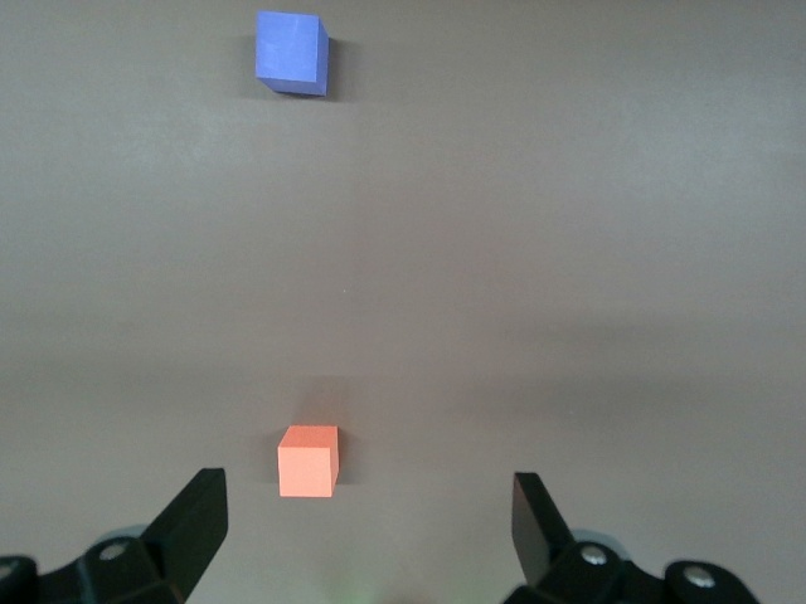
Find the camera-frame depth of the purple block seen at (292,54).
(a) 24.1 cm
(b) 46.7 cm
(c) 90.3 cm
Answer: b
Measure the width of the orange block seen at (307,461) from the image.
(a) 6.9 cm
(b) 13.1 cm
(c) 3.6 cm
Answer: a
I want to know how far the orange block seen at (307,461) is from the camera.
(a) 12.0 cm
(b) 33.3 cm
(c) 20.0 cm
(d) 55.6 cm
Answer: d
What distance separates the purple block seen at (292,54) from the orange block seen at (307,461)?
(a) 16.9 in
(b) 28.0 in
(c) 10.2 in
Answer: a
